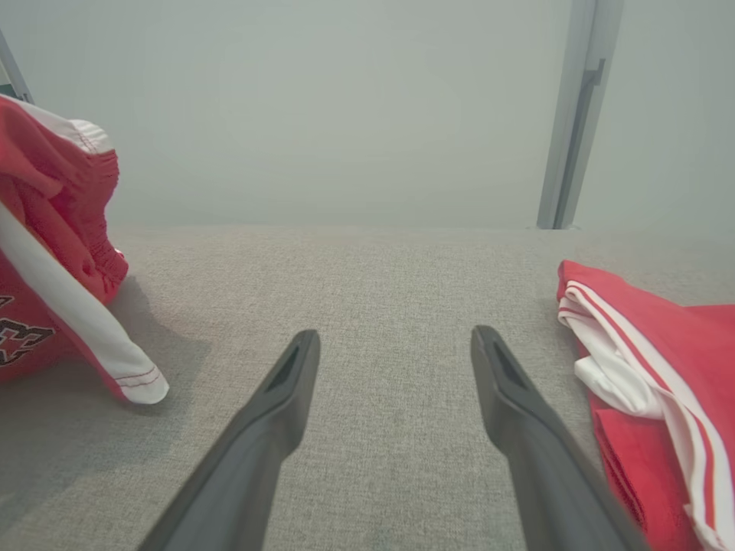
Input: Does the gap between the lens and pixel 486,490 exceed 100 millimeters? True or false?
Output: True.
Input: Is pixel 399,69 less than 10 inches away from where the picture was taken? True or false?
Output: False.
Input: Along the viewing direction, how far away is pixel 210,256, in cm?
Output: About 37.6 centimeters.
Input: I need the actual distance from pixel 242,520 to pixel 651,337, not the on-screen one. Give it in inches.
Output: About 8.4 inches.
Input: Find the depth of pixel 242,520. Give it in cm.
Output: About 6.2 centimeters.
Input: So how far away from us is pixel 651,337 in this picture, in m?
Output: About 0.190 meters.
